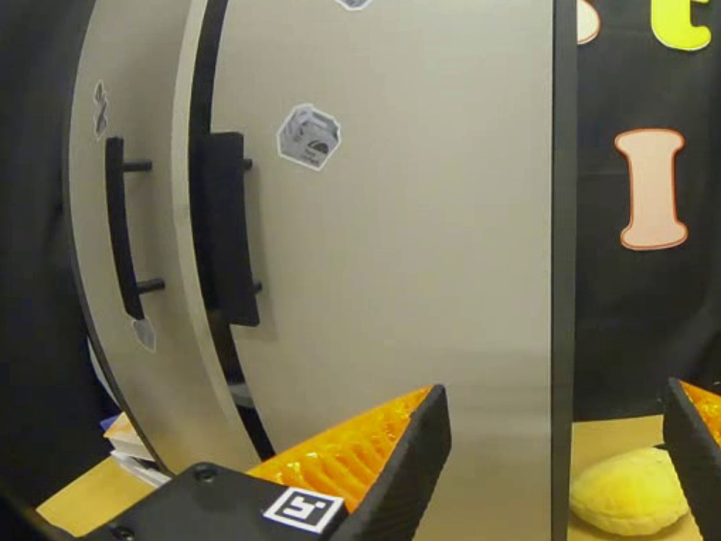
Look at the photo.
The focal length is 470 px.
- the point at (597, 251) range from camera: 88cm
- the point at (672, 50) camera distance: 74cm
- range to the point at (308, 166): 30cm
- the point at (714, 78) distance to camera: 72cm
- farther item, the point at (608, 174) vs the point at (478, 459): The point at (608, 174)
- the point at (537, 405) distance to camera: 32cm
